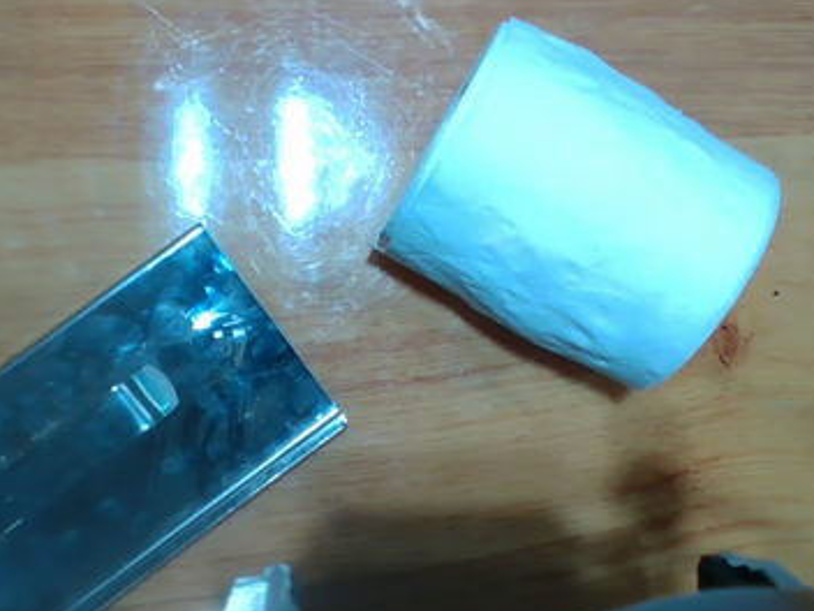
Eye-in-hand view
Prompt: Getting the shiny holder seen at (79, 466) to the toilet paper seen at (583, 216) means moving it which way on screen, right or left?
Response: right

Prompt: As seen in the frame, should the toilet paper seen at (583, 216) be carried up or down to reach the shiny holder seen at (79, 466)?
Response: down

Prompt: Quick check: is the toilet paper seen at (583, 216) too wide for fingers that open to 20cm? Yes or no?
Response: no

